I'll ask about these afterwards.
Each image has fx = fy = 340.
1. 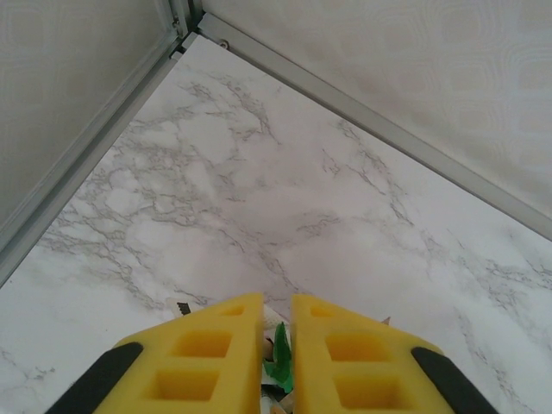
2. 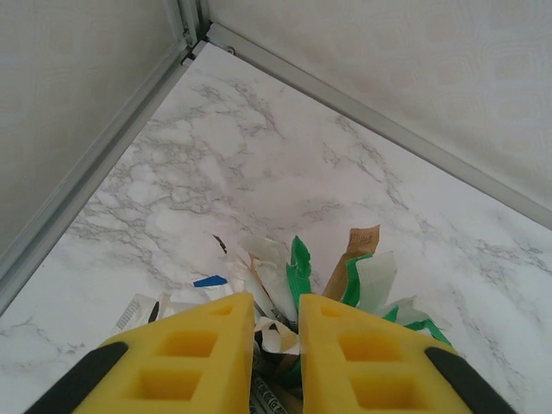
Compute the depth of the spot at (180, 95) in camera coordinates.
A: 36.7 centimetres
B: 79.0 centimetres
A
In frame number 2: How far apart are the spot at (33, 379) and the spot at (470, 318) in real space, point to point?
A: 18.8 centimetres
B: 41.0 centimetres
B
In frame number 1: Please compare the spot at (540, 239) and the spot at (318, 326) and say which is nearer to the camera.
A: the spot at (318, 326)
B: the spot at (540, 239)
A
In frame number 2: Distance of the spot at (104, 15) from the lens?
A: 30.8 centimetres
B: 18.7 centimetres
A
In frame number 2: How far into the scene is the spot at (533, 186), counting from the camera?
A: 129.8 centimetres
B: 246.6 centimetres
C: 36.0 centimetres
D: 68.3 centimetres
C
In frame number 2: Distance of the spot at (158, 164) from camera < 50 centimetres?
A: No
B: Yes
B
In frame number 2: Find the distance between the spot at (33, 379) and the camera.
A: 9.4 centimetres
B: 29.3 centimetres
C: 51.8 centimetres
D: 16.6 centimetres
B
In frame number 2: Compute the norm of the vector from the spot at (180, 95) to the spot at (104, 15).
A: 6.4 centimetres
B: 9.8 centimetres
B
